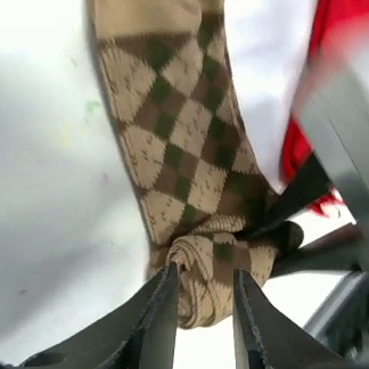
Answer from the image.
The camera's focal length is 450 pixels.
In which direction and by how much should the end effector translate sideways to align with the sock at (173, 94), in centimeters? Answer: 1.9 centimeters left.
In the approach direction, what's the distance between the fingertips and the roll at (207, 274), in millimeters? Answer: Something like 34 millimeters.
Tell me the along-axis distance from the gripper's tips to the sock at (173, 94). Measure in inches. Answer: Estimated 3.9 inches.
